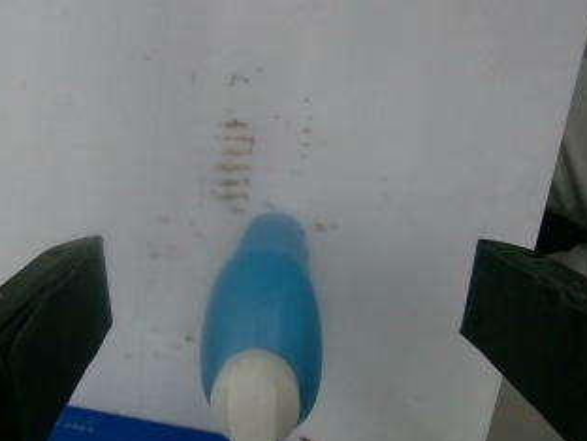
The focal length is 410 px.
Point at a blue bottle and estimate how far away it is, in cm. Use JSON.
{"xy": [262, 332], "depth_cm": 15.9}
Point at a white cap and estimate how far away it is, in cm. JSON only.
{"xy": [254, 391], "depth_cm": 14.2}
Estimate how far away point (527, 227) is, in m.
0.31
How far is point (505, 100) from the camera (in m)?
0.29
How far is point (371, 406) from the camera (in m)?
0.34
